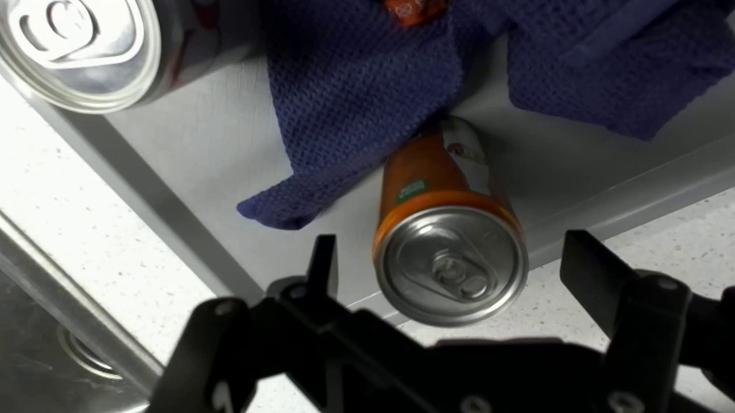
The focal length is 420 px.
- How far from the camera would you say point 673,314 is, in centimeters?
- 9.4 centimeters
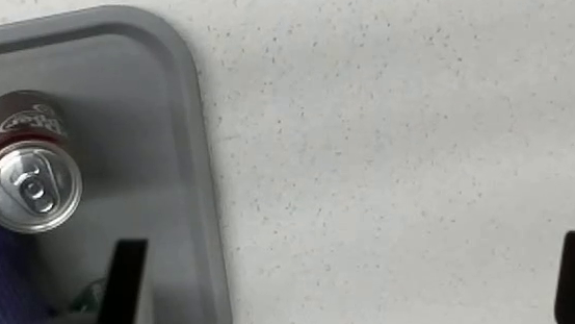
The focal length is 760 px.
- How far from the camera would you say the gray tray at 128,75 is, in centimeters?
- 50.6 centimeters
